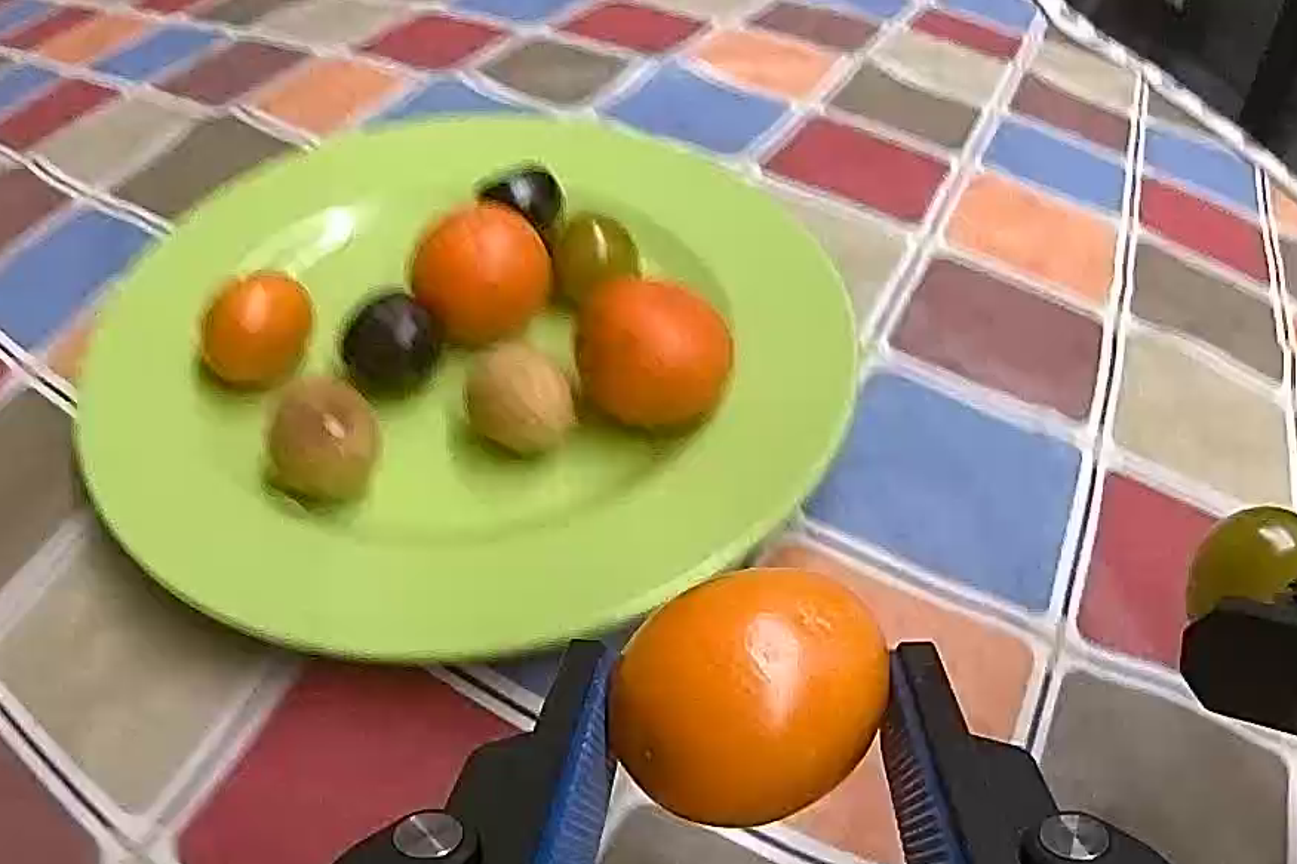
distance between the orange fruit at [746, 695] and the smaller orange at [655, 347]:
124 mm
distance camera to the orange fruit at [746, 695]:
105 mm
the smaller orange at [655, 347] measured width:
39 mm
the orange fruit at [746, 695] measured width:
37 mm
the smaller orange at [655, 347] z-depth:
216 mm
